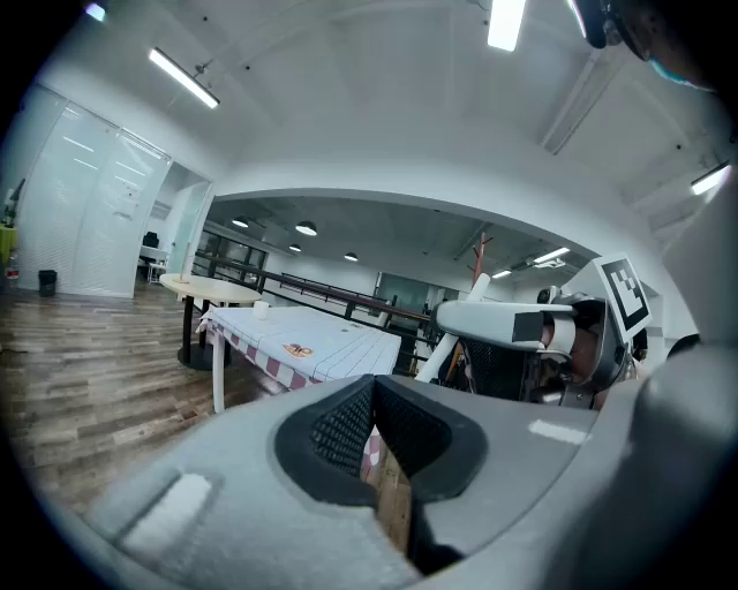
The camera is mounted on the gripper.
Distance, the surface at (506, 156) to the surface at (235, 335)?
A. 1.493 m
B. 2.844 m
B
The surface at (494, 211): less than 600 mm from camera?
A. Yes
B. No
B
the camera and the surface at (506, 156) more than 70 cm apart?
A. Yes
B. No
A
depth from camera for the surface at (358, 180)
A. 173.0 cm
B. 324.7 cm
A
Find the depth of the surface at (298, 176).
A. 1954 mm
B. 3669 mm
A
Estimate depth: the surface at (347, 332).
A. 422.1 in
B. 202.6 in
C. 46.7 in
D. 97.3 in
C
